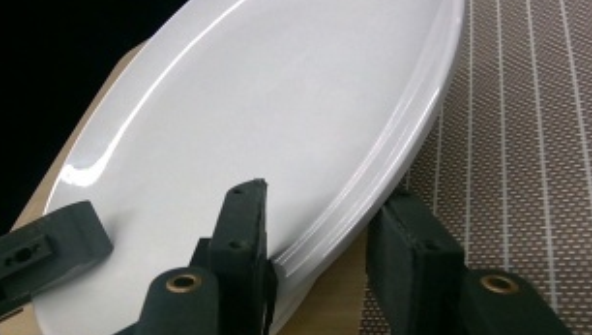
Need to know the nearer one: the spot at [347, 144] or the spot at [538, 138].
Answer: The spot at [347, 144]
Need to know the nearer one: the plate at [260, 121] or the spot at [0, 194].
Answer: The plate at [260, 121]
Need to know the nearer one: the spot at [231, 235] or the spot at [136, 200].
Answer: The spot at [231, 235]
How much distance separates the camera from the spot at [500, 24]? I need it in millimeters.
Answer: Approx. 212 mm
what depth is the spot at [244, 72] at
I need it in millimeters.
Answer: Approx. 202 mm
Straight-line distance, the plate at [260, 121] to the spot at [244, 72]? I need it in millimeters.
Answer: Approx. 35 mm
